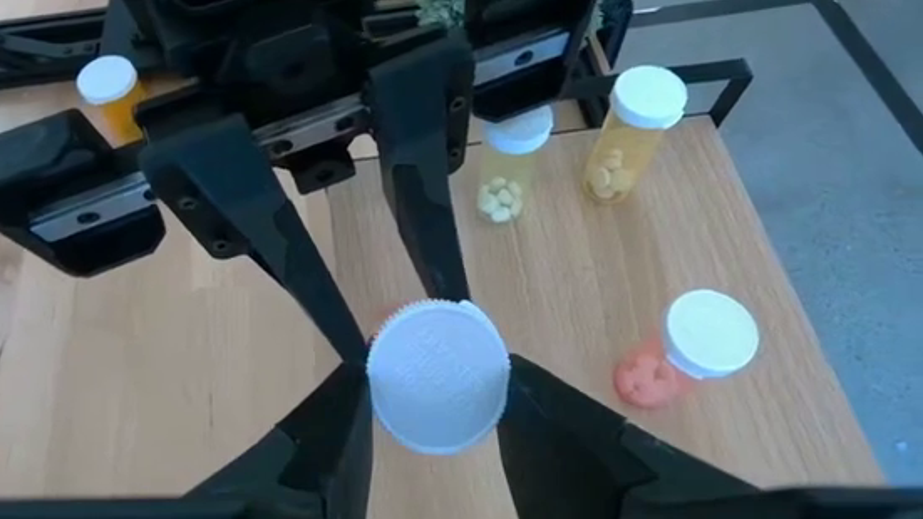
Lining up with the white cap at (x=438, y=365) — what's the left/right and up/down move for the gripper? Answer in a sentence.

Aiming the tool tip at the white cap at (x=438, y=365) without moving forward requires 1 mm left and 10 mm up.

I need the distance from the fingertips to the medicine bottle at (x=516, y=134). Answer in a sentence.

The medicine bottle at (x=516, y=134) is located 126 mm from the end effector's fingertips.

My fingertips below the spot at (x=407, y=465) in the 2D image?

No.

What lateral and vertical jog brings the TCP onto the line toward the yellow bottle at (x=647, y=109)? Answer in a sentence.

Lining up the fingers on the yellow bottle at (x=647, y=109) means moving them 89 mm right and 49 mm up.

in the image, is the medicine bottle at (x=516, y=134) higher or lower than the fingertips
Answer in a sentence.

In the image, the medicine bottle at (x=516, y=134) appears higher than the fingertips.

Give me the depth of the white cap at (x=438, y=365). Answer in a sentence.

From the lens, the white cap at (x=438, y=365) is about 96 mm away.

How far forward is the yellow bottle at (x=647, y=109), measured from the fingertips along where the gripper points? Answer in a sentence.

Along where the gripper points, the separation between its tips and the yellow bottle at (x=647, y=109) is 121 mm.

